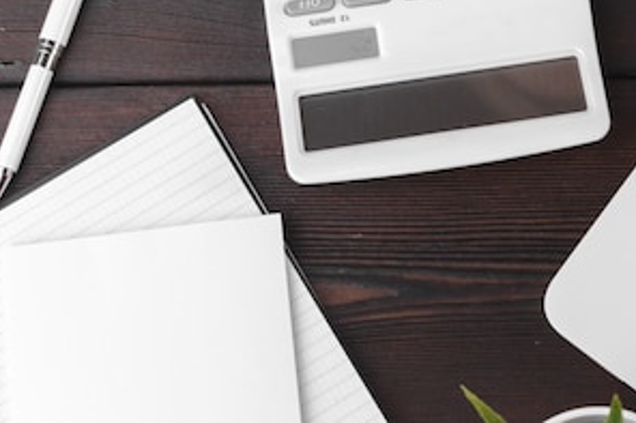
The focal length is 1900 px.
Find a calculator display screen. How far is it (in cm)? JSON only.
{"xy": [441, 104], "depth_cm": 65.2}
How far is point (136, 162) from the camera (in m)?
0.661
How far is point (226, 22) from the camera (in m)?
0.674
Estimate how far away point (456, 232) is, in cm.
66.3
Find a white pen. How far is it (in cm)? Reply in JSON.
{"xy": [65, 5], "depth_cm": 66.5}
